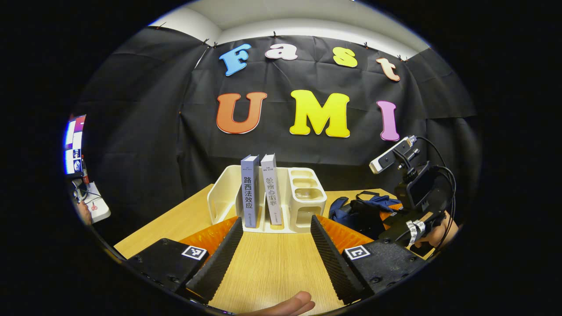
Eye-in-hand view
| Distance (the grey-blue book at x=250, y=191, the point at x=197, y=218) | 10 inches |
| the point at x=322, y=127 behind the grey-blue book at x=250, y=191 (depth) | 14 inches |
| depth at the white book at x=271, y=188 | 15 inches |
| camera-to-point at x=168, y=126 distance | 24 inches |
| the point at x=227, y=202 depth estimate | 19 inches |
